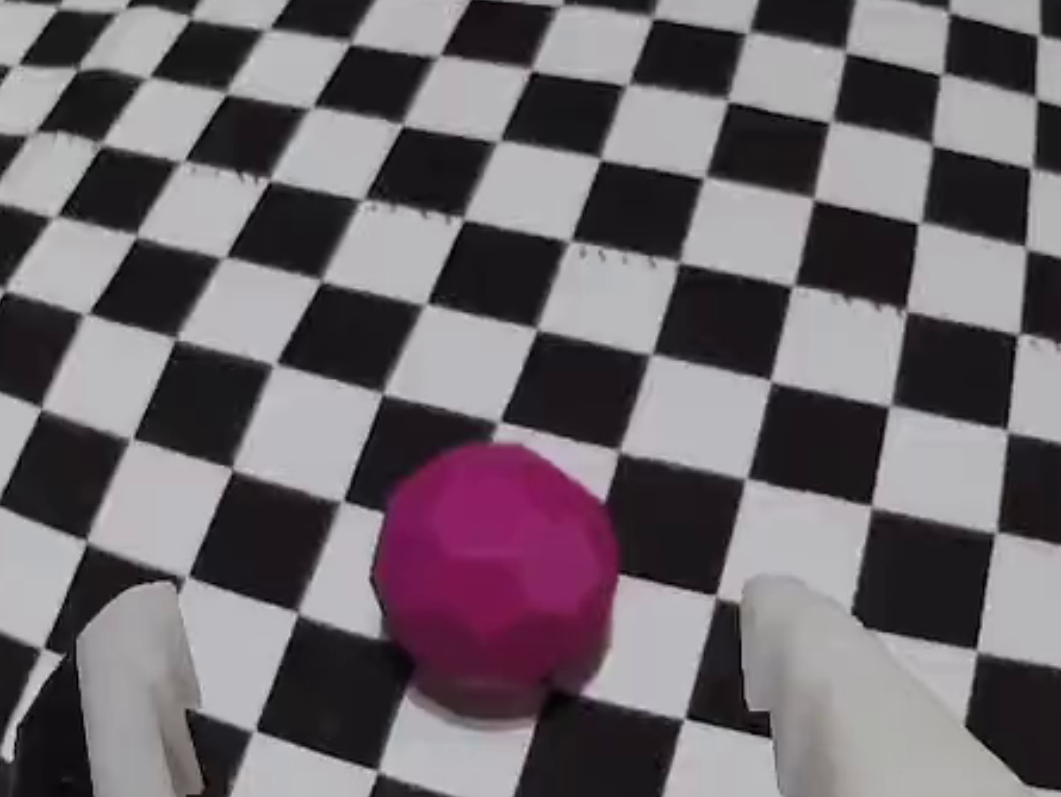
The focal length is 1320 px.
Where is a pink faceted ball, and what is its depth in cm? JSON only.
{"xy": [492, 566], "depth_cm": 16.4}
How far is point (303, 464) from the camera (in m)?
0.205
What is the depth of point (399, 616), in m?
0.168
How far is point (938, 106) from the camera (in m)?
0.249
